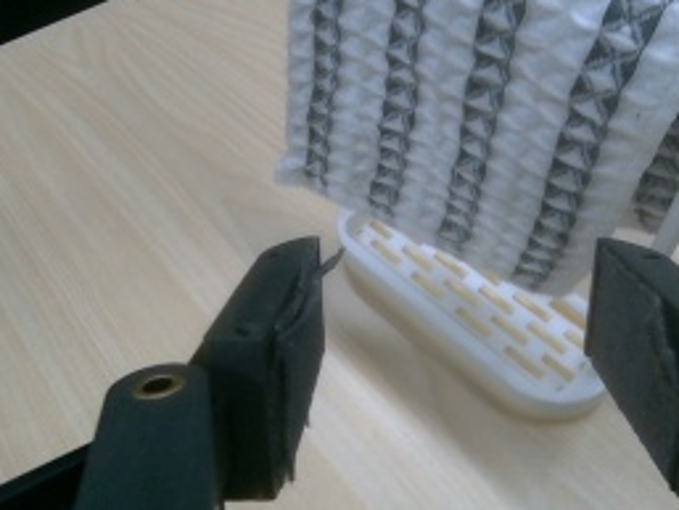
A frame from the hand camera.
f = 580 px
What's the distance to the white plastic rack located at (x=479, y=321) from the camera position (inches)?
11.1
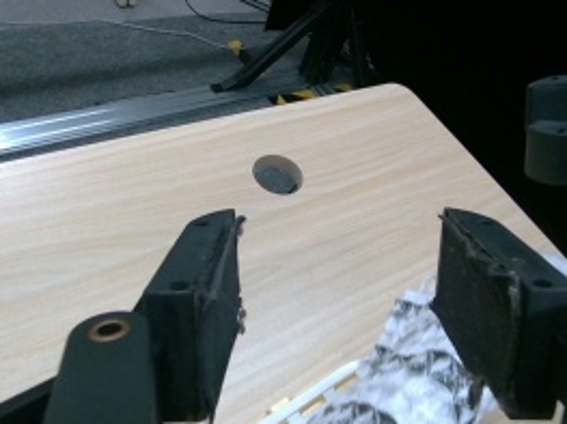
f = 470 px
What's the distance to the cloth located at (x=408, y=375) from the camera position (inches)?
5.9
